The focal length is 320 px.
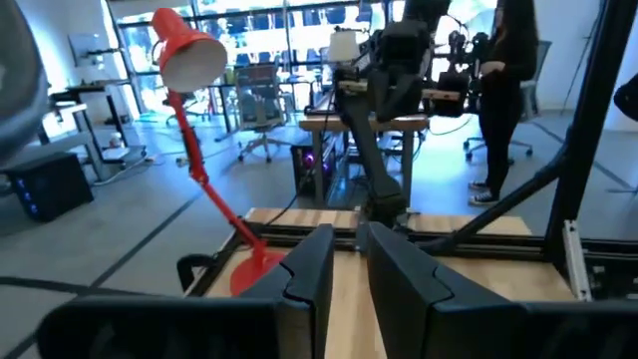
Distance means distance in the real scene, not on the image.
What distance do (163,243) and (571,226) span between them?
2630 mm

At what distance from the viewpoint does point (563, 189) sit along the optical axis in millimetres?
655

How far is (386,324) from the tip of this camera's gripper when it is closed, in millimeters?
33

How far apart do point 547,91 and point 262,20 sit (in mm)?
3667

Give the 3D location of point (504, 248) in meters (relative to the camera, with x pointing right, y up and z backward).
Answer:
(0.439, -0.159, -0.766)

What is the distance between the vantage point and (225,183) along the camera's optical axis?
3518 mm

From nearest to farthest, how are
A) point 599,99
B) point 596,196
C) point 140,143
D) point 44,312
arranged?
point 599,99
point 44,312
point 596,196
point 140,143

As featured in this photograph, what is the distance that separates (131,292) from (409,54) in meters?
2.280

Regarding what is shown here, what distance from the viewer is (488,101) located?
2.289 meters

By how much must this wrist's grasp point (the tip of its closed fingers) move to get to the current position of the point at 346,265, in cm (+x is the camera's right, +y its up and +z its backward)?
(5.0, -17.9, -65.7)

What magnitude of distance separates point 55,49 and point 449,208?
4653 millimetres

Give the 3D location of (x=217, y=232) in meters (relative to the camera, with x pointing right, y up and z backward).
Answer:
(-0.860, -0.420, -2.683)

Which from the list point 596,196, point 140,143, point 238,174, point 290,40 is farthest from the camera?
point 140,143

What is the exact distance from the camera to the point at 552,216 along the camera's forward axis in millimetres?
696

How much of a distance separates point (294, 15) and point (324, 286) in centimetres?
458.8

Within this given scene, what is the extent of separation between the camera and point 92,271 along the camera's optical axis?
7.453 feet

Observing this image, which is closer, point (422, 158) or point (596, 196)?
point (596, 196)

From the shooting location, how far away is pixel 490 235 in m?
0.805

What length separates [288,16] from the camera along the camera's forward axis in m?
4.115

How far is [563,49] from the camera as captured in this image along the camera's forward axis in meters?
3.680

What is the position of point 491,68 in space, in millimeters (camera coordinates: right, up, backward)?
(1131, 755, -2121)

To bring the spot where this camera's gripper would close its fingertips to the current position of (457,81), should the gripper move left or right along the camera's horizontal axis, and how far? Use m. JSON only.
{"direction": "right", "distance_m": 0.171}

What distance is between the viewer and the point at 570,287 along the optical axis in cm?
65.1

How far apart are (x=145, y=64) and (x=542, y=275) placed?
17.898ft

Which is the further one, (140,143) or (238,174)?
(140,143)

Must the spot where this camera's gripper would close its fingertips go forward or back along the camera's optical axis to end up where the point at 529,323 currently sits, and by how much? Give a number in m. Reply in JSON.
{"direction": "back", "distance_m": 0.074}

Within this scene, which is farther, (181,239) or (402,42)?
(181,239)
